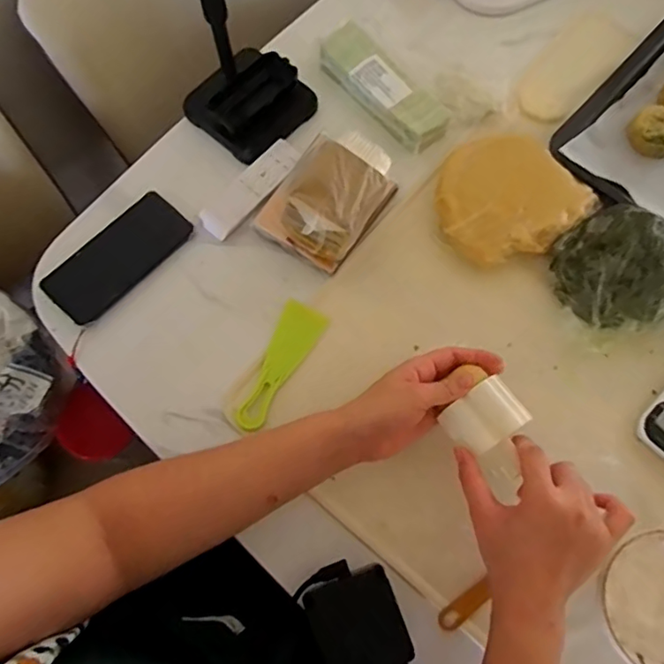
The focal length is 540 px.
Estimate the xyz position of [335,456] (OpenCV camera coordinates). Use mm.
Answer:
(3, 105, 456)

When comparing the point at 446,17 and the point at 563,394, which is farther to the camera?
the point at 446,17

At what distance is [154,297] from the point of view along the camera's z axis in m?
0.58

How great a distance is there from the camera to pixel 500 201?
57.4cm

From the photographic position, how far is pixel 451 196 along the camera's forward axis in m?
0.58

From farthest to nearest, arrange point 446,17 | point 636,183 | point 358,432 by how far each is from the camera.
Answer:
point 446,17
point 636,183
point 358,432

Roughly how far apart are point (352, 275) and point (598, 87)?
36.7 cm

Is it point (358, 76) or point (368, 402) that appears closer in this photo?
point (368, 402)

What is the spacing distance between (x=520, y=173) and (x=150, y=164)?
416 mm

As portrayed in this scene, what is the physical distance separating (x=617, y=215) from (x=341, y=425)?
1.166ft

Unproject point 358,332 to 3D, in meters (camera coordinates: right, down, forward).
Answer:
(0.029, 0.000, 0.582)

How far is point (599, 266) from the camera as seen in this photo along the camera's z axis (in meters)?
0.53

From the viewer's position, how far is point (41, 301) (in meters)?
0.58

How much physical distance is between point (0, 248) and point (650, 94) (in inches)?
32.98

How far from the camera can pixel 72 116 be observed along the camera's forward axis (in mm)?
805

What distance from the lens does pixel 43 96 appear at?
761 millimetres

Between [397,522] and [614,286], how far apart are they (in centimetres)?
30.4

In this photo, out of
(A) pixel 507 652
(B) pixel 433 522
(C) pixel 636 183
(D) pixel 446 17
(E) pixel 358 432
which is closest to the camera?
(A) pixel 507 652

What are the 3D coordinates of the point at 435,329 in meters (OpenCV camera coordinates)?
(0.111, -0.002, 0.581)

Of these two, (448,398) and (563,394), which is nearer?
(448,398)

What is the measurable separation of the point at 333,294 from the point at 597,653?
1.381 ft

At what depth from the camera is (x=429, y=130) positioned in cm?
61.6

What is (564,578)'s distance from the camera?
393 millimetres
